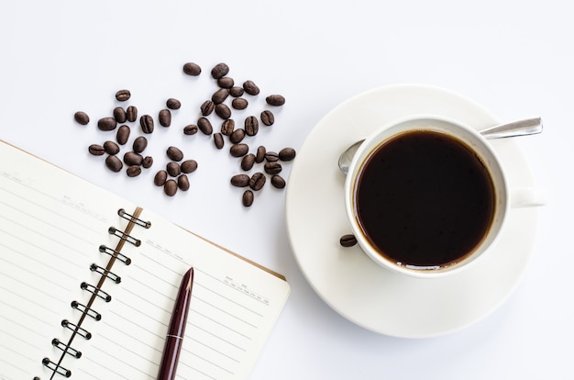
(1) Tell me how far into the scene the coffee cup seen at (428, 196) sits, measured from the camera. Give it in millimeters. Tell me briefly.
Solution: Along the camera's viewing axis, the coffee cup seen at (428, 196) is 560 millimeters out.
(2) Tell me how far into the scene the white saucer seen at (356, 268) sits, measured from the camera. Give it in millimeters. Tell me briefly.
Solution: Along the camera's viewing axis, the white saucer seen at (356, 268) is 595 millimeters out.
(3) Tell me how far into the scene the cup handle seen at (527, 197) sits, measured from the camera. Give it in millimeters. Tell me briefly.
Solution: Along the camera's viewing axis, the cup handle seen at (527, 197) is 535 millimeters out.
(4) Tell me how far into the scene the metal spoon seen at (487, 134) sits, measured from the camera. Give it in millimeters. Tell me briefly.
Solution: Along the camera's viewing axis, the metal spoon seen at (487, 134) is 578 millimeters out.
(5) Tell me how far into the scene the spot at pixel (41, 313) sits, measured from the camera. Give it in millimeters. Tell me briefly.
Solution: Along the camera's viewing axis, the spot at pixel (41, 313) is 636 millimeters out.
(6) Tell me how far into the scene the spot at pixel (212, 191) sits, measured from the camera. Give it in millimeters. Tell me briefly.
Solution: Along the camera's viewing axis, the spot at pixel (212, 191) is 642 millimeters out.
